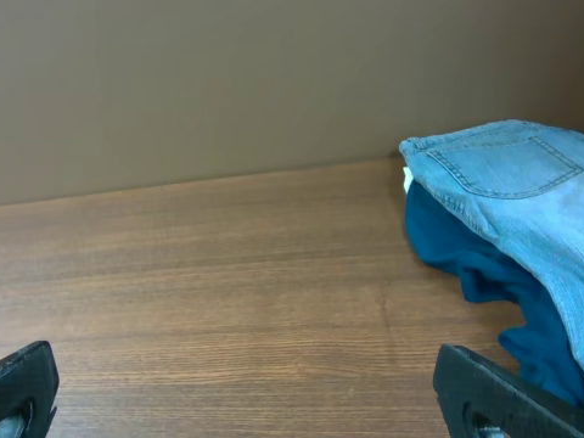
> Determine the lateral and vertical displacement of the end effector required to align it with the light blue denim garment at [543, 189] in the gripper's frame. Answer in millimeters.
285 millimeters to the right / 64 millimeters down
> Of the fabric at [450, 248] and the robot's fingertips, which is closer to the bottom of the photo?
the robot's fingertips
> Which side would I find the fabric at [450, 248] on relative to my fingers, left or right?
right
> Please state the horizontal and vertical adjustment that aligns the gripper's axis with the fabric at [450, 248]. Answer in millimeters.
186 millimeters to the right / 111 millimeters down
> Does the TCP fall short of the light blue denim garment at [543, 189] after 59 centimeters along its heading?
no
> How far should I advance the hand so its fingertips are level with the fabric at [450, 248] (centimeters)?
25.9 centimeters
